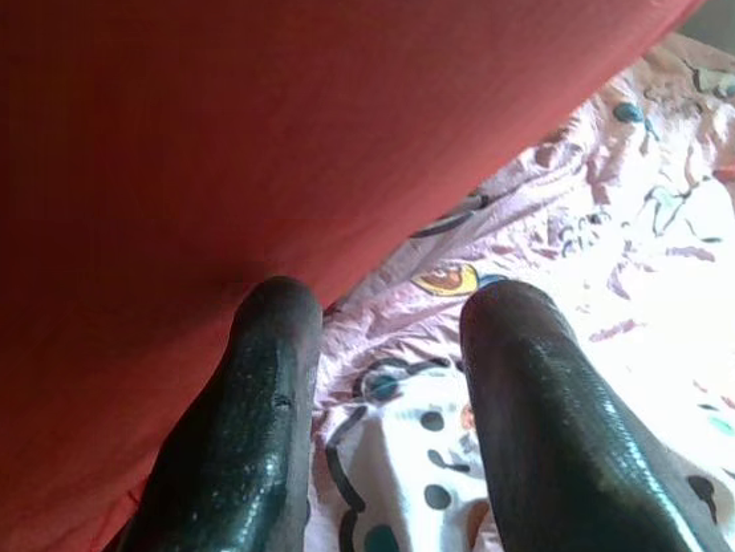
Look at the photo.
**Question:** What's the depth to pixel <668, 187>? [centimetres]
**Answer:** approximately 75.1 centimeters

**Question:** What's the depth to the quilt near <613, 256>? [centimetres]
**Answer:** approximately 59.9 centimeters

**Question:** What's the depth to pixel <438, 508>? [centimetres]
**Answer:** approximately 37.1 centimeters

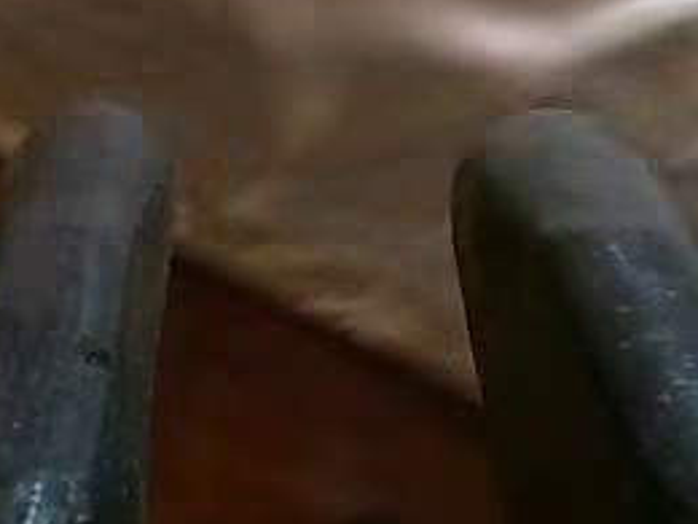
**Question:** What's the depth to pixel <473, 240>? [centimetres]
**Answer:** approximately 10.0 centimeters

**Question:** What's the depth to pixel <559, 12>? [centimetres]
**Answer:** approximately 33.0 centimeters

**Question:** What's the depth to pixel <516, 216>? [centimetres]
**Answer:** approximately 8.5 centimeters

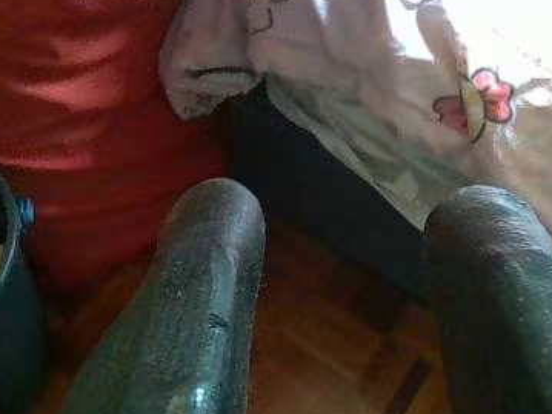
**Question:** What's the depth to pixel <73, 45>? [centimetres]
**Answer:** approximately 64.5 centimeters

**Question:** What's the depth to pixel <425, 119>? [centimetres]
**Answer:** approximately 63.2 centimeters

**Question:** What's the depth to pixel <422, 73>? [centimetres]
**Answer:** approximately 62.0 centimeters

